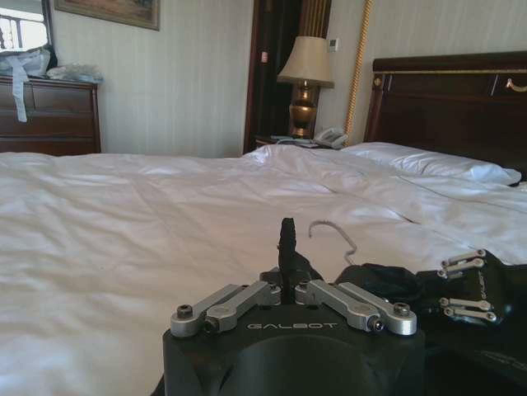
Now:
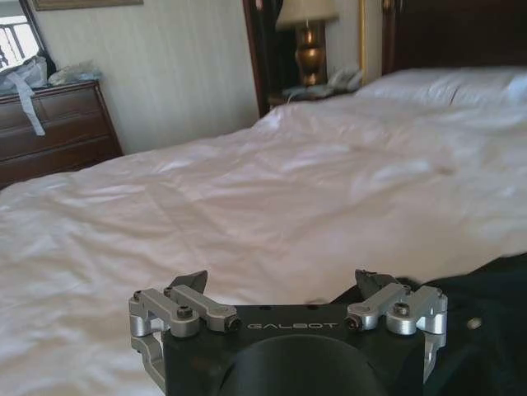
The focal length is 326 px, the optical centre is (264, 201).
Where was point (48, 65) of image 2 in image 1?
[51, 59]
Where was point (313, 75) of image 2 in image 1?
[301, 129]
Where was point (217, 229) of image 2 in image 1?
[199, 227]
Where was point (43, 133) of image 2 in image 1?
[25, 120]
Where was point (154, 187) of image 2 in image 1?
[138, 183]
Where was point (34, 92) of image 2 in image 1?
[28, 79]
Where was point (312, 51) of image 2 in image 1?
[305, 108]
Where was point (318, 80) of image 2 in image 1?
[305, 134]
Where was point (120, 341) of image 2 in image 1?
[90, 296]
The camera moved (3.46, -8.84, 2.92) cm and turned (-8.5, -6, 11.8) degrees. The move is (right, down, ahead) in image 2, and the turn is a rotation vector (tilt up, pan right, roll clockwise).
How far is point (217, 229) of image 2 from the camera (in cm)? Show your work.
In image 1: (199, 227)
Lens distortion: small
Corrected for the turn = (199, 227) rotated by (8.5, 6, -11.8) degrees = (235, 188)
Parallax in y = 188 - 229 = -41 px
Pixels from centre = 188 - 201 = -13 px
Depth = (focal length * move down - pixels from centre * move ahead) / parallax = (326 * (-8.84) - (-13) * 2.92) / (-41) = (-2881.84 - (-37.96)) / (-41) = -2843.88 / (-41) = 69.4 cm
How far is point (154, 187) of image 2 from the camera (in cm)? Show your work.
In image 1: (138, 183)
Lens distortion: small
Corrected for the turn = (138, 183) rotated by (8.5, 6, -11.8) degrees = (168, 158)
Parallax in y = 158 - 187 = -29 px
Pixels from centre = 158 - 201 = -43 px
Depth = (focal length * move down - pixels from centre * move ahead) / parallax = (326 * (-8.84) - (-43) * 2.92) / (-29) = (-2881.84 - (-125.56)) / (-29) = -2756.28 / (-29) = 95.0 cm
